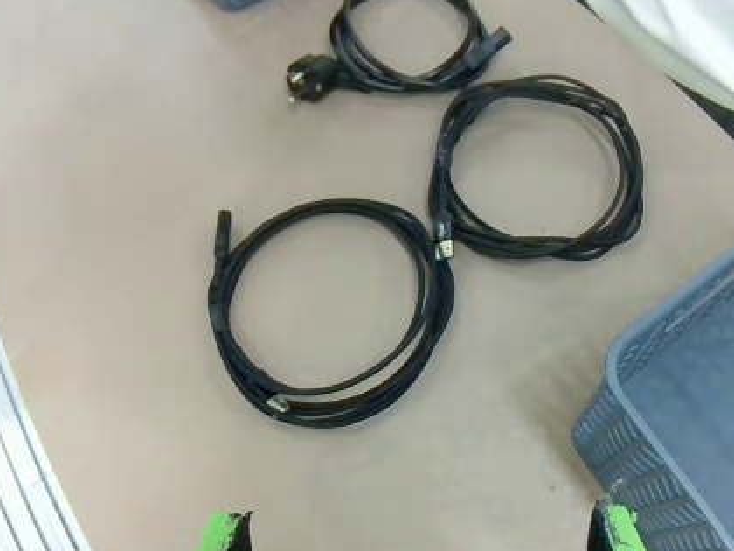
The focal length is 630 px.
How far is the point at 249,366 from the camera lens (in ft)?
1.33

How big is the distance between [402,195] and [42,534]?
45.5 centimetres

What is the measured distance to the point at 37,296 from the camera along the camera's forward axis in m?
0.46

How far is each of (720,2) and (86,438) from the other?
24.11 inches

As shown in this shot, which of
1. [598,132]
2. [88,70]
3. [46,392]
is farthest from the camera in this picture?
[88,70]

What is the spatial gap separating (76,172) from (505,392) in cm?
40.2

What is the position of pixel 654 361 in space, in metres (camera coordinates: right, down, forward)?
(0.196, 0.056, 0.397)

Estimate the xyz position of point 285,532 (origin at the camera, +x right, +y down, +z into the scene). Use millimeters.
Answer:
(-53, 159, 370)

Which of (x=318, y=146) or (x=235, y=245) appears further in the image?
(x=318, y=146)

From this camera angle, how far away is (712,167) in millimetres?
468

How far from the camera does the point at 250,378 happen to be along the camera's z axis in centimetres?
40.3

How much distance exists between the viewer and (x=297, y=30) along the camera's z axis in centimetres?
56.3

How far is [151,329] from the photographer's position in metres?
0.44

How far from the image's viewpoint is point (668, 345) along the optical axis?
1.311 feet

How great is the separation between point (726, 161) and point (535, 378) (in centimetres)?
26.4

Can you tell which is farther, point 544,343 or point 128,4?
point 128,4

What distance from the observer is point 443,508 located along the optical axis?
36.9 cm

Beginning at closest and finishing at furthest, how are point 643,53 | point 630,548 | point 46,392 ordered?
point 630,548 < point 46,392 < point 643,53

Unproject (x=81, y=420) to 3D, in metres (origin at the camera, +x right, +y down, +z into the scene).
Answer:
(-0.207, 0.098, 0.413)

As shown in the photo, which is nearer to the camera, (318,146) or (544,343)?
(544,343)

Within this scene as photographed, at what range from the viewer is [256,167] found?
0.49 metres

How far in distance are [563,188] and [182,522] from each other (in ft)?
1.19

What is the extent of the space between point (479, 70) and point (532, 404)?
286 millimetres
